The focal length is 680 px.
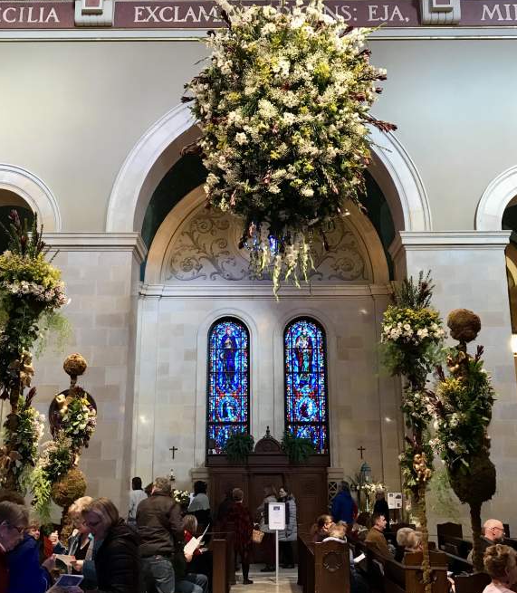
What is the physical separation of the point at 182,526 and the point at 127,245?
5411mm

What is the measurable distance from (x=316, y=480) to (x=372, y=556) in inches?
244

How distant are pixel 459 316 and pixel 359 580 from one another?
11.6 ft

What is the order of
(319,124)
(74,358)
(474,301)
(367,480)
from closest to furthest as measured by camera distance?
(319,124) → (74,358) → (474,301) → (367,480)

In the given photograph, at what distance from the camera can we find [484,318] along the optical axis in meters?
10.4

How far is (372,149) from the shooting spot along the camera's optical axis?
10980 mm

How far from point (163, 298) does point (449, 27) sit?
8.17 metres

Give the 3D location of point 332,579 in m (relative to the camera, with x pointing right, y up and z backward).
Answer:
(0.80, -3.05, -7.34)

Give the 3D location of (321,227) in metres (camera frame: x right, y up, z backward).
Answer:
(0.48, 0.52, -5.18)

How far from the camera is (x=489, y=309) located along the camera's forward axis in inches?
411

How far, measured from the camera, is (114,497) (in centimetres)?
960

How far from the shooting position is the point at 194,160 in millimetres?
13616

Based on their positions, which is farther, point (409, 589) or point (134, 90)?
point (134, 90)

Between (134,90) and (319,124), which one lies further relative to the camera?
(134,90)

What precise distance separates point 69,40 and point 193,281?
242 inches

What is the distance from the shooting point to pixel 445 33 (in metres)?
11.6

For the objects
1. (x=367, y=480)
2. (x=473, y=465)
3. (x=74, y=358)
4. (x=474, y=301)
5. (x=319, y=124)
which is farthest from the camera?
(x=367, y=480)

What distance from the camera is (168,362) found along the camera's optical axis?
598 inches

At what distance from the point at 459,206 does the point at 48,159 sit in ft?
21.9

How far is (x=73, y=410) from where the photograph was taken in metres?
7.83

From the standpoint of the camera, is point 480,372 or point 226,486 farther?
point 226,486

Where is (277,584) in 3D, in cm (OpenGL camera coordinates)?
(29, -442, -1047)

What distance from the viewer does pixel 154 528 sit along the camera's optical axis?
6112mm
